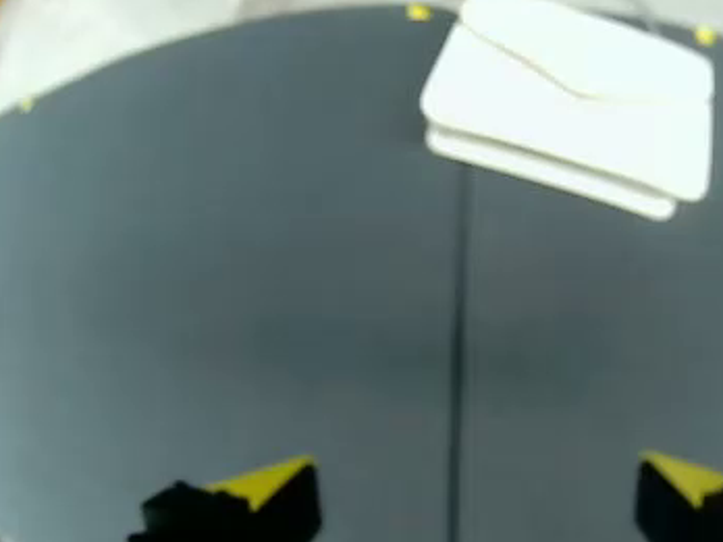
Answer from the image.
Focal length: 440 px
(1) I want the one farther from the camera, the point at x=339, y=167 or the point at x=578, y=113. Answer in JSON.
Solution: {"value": "point at x=339, y=167"}
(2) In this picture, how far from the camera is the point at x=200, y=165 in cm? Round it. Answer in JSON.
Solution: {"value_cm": 38}
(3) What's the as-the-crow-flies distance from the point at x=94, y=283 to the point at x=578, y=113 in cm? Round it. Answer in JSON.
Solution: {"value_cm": 47}
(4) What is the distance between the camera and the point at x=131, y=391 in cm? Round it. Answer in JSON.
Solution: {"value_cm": 39}
